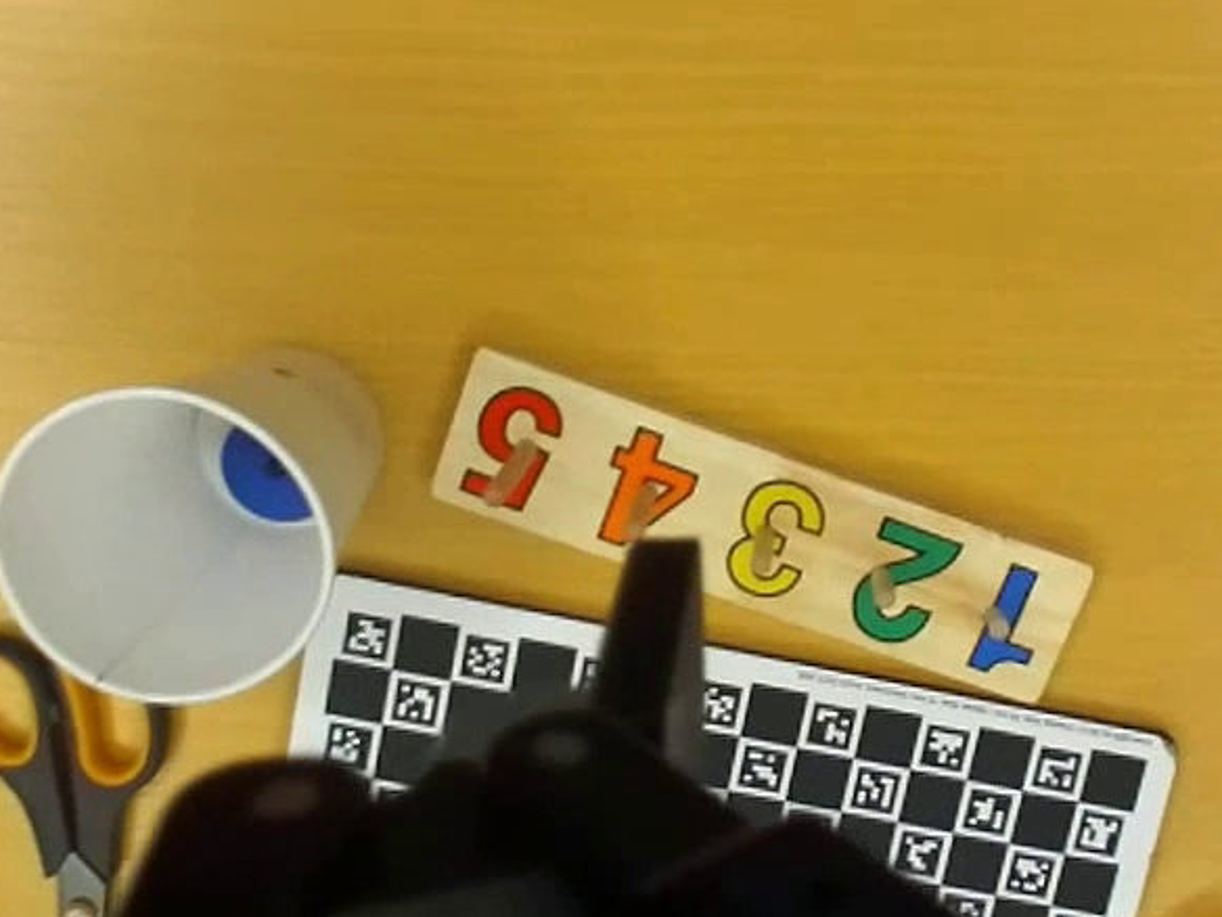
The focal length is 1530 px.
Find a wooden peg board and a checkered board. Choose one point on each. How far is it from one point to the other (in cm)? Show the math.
Wooden peg board: at (622, 455), depth: about 49.6 cm
Checkered board: at (994, 796), depth: about 52.9 cm
Offset across the image: about 17.2 cm
Depth offset = 52.9 - 49.6 = 3.3 cm
Distance = sqrt(offset across the image^2 + depth offset^2) = sqrt(17.2^2 + 3.3^2) = 17.5 cm
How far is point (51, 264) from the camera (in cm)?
49.1
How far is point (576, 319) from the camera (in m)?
0.495
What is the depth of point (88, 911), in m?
0.546
